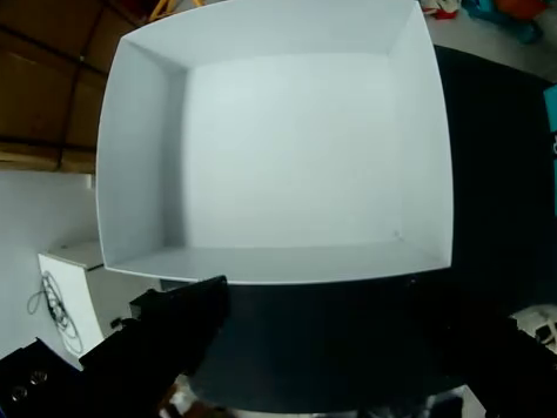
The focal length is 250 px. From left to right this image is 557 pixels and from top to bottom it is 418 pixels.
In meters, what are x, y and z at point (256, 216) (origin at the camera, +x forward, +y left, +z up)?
(0.352, 0.031, -0.011)

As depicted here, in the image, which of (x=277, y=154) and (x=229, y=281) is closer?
(x=229, y=281)

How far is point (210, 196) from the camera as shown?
0.36 metres

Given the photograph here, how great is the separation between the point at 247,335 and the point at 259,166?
26.9cm

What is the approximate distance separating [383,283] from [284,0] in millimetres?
395

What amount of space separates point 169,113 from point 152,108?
0.04 m

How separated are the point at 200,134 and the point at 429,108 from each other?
0.31 meters

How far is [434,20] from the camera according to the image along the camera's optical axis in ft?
2.97

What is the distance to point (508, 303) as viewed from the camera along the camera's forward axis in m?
0.30

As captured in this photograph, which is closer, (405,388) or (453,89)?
(453,89)

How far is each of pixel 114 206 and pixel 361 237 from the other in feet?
1.09

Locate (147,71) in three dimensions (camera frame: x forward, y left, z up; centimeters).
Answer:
(29.6, 20.8, 20.0)

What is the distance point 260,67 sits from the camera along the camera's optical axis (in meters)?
0.33

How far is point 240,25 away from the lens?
24.7 centimetres

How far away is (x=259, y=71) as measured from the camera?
33.5 centimetres

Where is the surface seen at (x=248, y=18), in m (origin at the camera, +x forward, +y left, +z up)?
(0.233, 0.046, 0.226)

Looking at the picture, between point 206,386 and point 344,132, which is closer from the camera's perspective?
point 344,132

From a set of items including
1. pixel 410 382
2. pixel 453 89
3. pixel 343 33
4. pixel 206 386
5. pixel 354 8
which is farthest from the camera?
pixel 206 386

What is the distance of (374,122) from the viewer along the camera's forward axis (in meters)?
0.32

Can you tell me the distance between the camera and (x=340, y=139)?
32.7 cm

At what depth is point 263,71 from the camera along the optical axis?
334 mm

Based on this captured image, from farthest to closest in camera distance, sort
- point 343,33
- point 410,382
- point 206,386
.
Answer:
point 206,386 > point 410,382 > point 343,33

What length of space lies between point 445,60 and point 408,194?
25.8 centimetres
